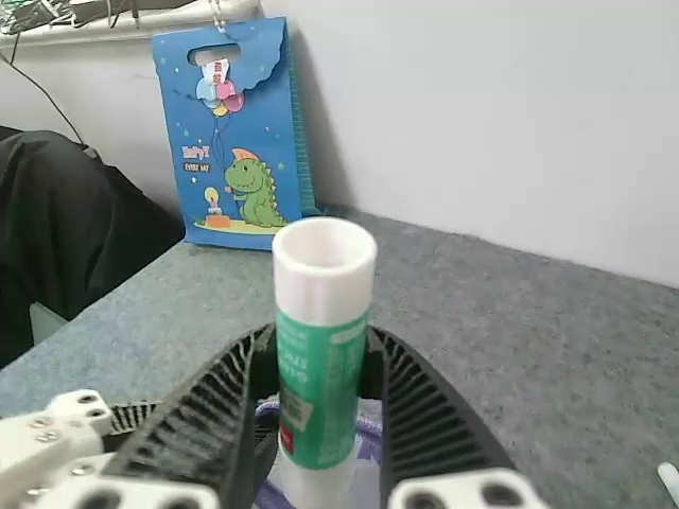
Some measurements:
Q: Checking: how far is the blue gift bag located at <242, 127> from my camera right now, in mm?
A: Approx. 573 millimetres.
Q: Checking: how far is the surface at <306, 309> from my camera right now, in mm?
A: Approx. 102 millimetres.
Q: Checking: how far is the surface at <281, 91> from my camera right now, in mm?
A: Approx. 544 millimetres.
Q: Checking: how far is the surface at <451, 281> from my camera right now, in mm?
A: Approx. 490 millimetres.
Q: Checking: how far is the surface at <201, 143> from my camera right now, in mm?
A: Approx. 601 millimetres.
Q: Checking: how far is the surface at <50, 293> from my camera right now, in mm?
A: Approx. 735 millimetres.
